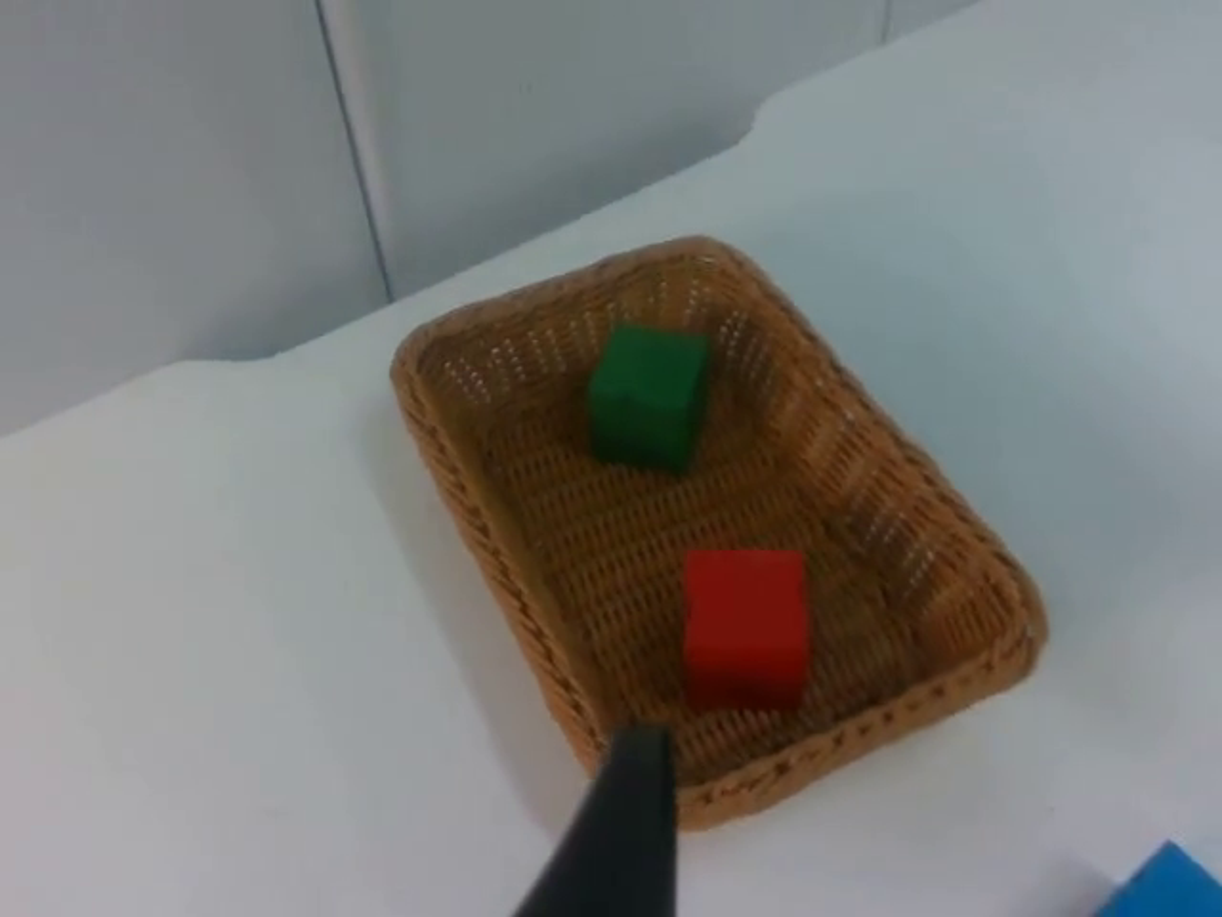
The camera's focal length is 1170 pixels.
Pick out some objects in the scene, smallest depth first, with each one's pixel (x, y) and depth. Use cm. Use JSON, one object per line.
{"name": "red cube", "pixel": [747, 625], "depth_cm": 46.5}
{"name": "brown wicker basket", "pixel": [921, 614], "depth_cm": 51.6}
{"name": "green cube", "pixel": [648, 388], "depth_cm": 54.6}

